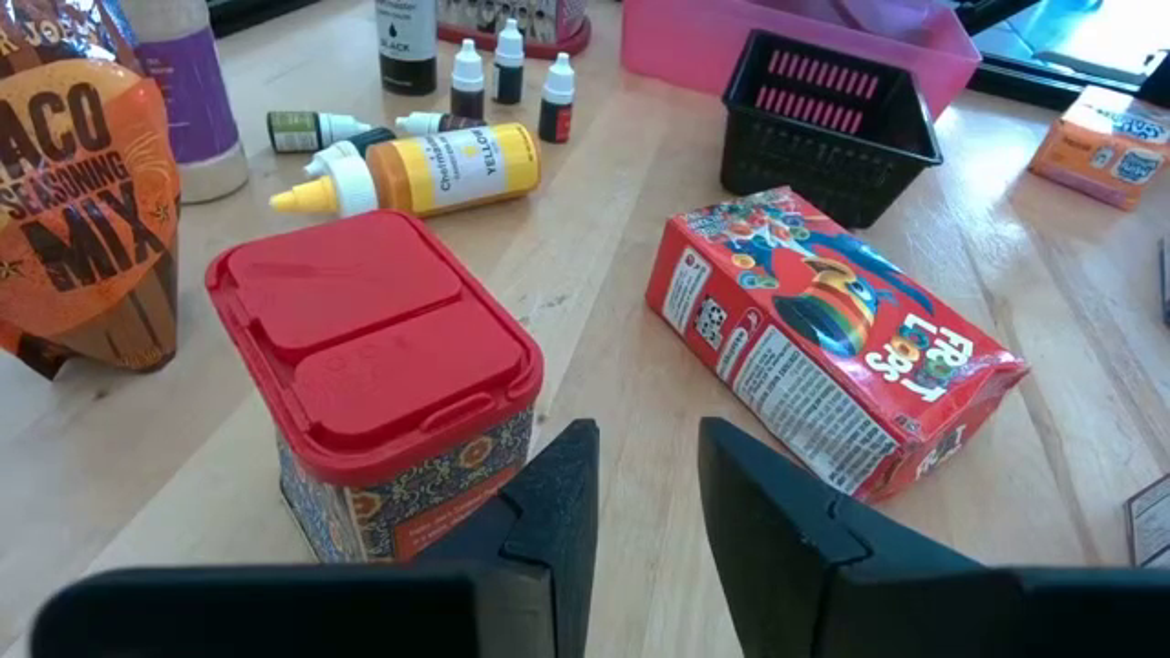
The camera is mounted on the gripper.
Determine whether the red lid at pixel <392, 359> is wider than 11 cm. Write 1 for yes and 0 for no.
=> 0
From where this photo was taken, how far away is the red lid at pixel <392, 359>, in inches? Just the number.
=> 4.4
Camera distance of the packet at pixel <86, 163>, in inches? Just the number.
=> 6.3
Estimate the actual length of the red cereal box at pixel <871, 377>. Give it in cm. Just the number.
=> 12.6
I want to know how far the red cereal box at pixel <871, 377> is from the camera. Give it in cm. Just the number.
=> 18.5
